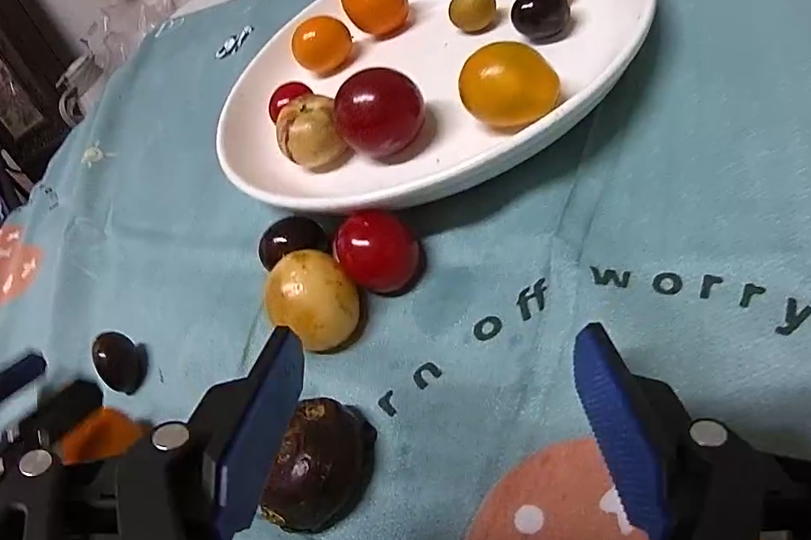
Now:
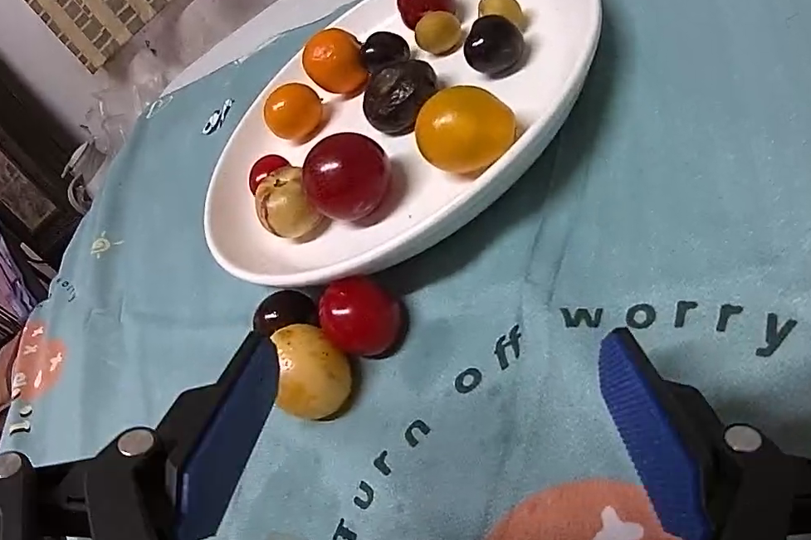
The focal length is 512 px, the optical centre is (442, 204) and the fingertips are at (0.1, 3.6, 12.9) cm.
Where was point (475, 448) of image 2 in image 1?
[490, 395]
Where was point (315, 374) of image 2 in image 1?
[326, 302]
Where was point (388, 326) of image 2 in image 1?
[406, 264]
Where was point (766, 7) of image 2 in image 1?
out of view
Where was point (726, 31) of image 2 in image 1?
[771, 38]
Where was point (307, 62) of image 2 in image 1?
out of view
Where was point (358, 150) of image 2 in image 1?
[395, 87]
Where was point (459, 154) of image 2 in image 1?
[499, 107]
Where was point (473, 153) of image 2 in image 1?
[514, 109]
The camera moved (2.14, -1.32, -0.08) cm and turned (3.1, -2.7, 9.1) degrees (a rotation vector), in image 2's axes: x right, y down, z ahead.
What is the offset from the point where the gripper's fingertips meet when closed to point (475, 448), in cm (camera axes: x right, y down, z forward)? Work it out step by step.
In image 1: (490, 395)
Lens distortion: large, but it mostly cancels out here
Corrected for the turn = (490, 395) rotated by (-3.1, 2.7, -9.1) degrees = (548, 416)
Disparity in x = 548 - 475 = 73 px
Pixels from centre = 548 - 442 = 106 px
Depth = (focal length × move right - pixels from centre × move ahead) / disparity = (512 × 2.14 - 106 × (-0.08)) / 73 = (1095.68 - (-8.48)) / 73 = 1104.16 / 73 = 15.1 cm
Right of the camera ≈ 1.1 cm
Down from the camera ≈ 7.8 cm
From the fingertips = (right, down, depth) - fingertips = (1.1, 7.8, 15.1) - (0.1, 3.6, 12.9) = (1.0, 4.2, 2.2) cm
Between the fingers? no
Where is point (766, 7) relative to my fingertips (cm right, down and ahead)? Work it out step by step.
In image 1: out of view, so can't triangulate
Estimated depth ≈ 17.0 cm
Right of the camera ≈ 13.5 cm
Down from the camera ≈ -8.2 cm
From the fingertips = (right, down, depth) - fingertips = (13.5, -8.2, 17.0) - (0.1, 3.6, 12.9) = (13.4, -11.8, 4.1) cm
Between the fingers? no
